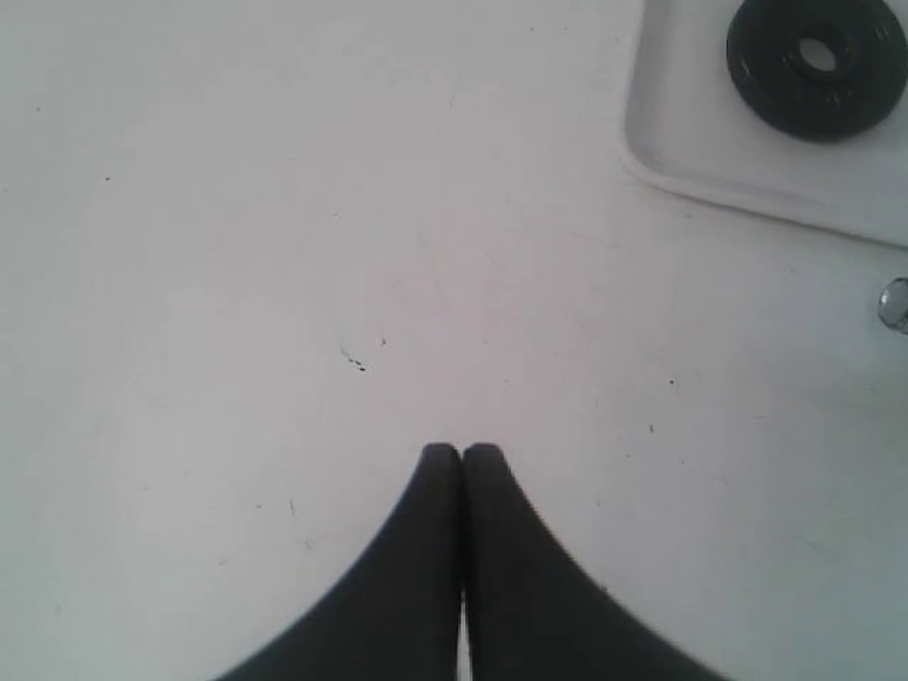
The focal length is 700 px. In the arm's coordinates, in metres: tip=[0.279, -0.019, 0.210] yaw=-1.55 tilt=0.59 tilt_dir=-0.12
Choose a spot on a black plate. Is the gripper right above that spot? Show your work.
Black plate: at (816, 61)
Where the gripper would land: (410, 480)
Offset right in the picture ≈ 0.210 m
Offset up in the picture ≈ 0.218 m
Picture right, in the arm's axes = (cos(yaw), sin(yaw)) = (cos(-1.55), sin(-1.55)) = (0.021, -1.000)
Picture up, in the arm's axes = (-sin(yaw), cos(yaw)) = (1.000, 0.021)
Move = offset right · picture right + offset up · picture up = 0.210 · (0.021, -1.000) + 0.218 · (1.000, 0.021) = (0.222, -0.205) m
Target = tip + move = (0.279, -0.019) + (0.222, -0.205) = (0.501, -0.224) m
Distance to move = √(0.222² + (-0.205)²) = 0.302 m
Lined up (within 0.02 m)? 0.302 ≥ 0.02, so no
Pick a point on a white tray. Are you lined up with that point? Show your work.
White tray: at (710, 128)
Where the gripper would land: (410, 480)
Offset right in the picture ≈ 0.154 m
Offset up in the picture ≈ 0.182 m
Picture right, in the arm's axes = (cos(yaw), sin(yaw)) = (cos(-1.55), sin(-1.55)) = (0.021, -1.000)
Picture up, in the arm's axes = (-sin(yaw), cos(yaw)) = (1.000, 0.021)
Move = offset right · picture right + offset up · picture up = 0.154 · (0.021, -1.000) + 0.182 · (1.000, 0.021) = (0.185, -0.150) m
Target = tip + move = (0.279, -0.019) + (0.185, -0.150) = (0.464, -0.169) m
Distance to move = √(0.185² + (-0.150)²) = 0.238 m
Lined up (within 0.02 m)? 0.238 ≥ 0.02, so no
